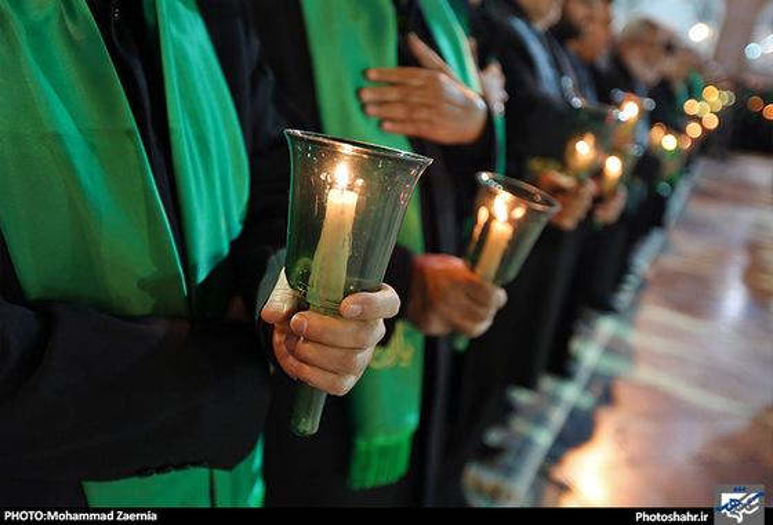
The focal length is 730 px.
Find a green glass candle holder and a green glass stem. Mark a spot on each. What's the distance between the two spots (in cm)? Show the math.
Green glass candle holder: pixel (341, 230), depth ≈ 53.0 cm
Green glass stem: pixel (309, 397), depth ≈ 59.8 cm
Difference across the image ≈ 13.6 cm
Depth difference = 59.8 - 53.0 = 6.8 cm
Distance = √(difference across the image² + depth difference²) = √(13.6² + 6.8²) = 15.2 cm
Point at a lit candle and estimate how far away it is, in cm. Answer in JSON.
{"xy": [334, 242], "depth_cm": 53.3}
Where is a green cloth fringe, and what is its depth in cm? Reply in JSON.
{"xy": [380, 460], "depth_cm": 100.5}
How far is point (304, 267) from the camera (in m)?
0.56
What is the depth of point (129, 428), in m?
0.63
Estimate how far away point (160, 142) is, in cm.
68.9
